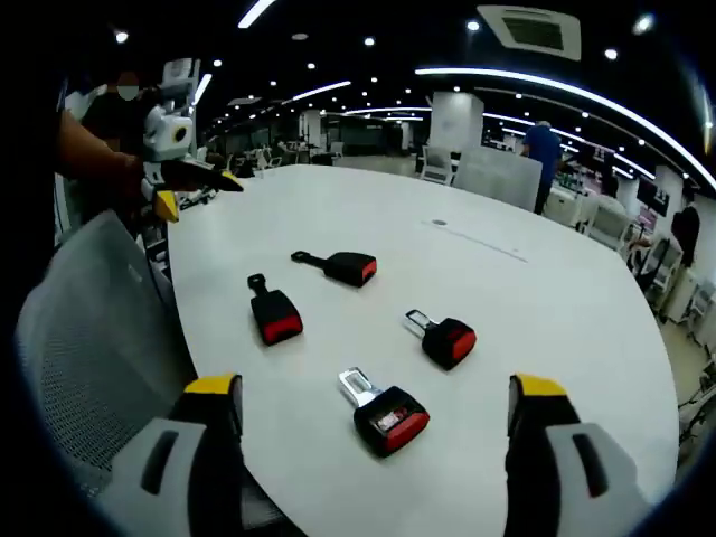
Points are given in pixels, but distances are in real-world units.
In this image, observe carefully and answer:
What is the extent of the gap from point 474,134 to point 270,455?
6191mm

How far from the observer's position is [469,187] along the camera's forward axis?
1.081 m

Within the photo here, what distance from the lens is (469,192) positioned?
3.352 feet

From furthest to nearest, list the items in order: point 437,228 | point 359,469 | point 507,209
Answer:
point 507,209
point 437,228
point 359,469

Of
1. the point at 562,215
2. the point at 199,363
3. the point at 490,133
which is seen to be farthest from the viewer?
the point at 490,133

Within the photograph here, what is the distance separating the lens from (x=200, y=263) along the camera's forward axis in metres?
0.388

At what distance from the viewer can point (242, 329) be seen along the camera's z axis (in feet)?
0.848

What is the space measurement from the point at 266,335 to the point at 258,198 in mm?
738

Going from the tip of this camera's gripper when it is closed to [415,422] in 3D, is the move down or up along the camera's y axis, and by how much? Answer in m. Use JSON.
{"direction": "down", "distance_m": 0.052}

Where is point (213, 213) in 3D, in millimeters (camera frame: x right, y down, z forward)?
(-529, -214, 676)

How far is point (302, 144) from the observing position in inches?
196.96

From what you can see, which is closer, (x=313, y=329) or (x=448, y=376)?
(x=448, y=376)

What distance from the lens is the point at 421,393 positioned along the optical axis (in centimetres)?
20.1

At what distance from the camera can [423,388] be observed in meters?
0.205

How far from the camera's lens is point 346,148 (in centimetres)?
564.6

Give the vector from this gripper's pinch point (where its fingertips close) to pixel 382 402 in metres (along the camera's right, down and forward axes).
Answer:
(0.009, 0.039, 0.043)

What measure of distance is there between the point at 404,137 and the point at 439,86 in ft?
5.775

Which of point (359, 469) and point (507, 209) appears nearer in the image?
point (359, 469)

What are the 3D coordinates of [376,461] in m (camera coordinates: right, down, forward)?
(0.008, 0.147, 0.144)

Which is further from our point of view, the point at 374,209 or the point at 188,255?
the point at 374,209

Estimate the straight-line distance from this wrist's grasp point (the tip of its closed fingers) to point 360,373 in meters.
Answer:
0.095

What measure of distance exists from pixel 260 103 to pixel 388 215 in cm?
678.1

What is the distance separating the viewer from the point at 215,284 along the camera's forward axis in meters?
0.333

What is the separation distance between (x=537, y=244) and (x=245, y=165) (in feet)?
5.422

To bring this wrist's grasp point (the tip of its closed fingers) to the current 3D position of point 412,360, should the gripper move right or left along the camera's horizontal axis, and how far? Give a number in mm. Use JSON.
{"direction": "right", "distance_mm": 45}

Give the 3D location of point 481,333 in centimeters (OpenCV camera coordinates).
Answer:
(14.5, 7.4, 26.6)

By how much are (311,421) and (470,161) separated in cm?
128.3
